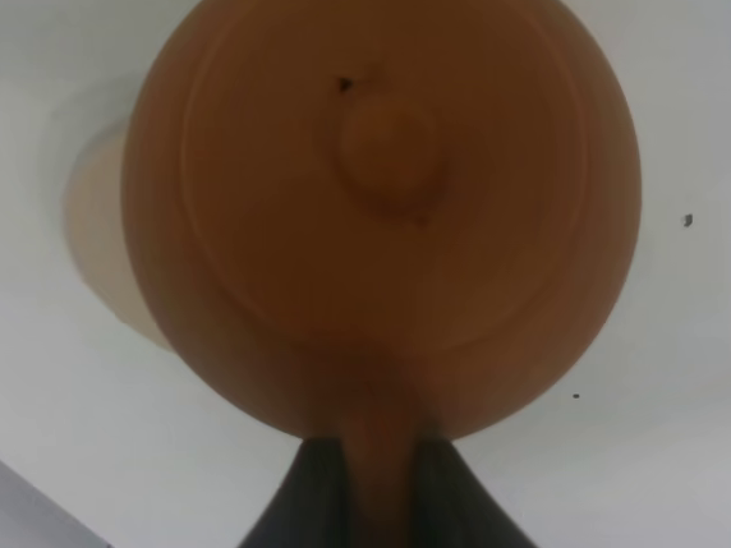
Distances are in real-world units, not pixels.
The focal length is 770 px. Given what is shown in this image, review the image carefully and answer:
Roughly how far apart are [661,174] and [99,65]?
0.158 meters

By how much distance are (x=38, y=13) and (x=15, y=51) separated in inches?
0.66

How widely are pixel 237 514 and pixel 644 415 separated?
0.169m

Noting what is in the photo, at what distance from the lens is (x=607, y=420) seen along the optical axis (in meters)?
0.289

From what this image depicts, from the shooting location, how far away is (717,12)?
0.594 ft

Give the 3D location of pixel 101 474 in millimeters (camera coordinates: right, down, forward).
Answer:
(-109, 83, 325)

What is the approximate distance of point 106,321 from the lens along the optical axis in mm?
274

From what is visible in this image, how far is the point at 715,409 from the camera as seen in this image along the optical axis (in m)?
0.278

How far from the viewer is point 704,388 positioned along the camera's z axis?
272 millimetres

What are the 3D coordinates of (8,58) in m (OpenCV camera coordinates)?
(-0.100, -0.061, 0.218)

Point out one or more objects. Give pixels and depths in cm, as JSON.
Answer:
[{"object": "flat cream coaster", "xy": [96, 244], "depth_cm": 25.3}]

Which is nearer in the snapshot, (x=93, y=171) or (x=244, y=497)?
(x=93, y=171)

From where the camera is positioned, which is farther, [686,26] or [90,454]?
[90,454]

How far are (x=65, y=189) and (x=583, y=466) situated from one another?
0.216 m

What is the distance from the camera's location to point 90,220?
0.812ft

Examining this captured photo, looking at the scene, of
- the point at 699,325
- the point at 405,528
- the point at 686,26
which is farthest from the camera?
the point at 699,325

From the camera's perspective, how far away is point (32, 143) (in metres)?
0.238

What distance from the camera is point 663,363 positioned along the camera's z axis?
266 millimetres
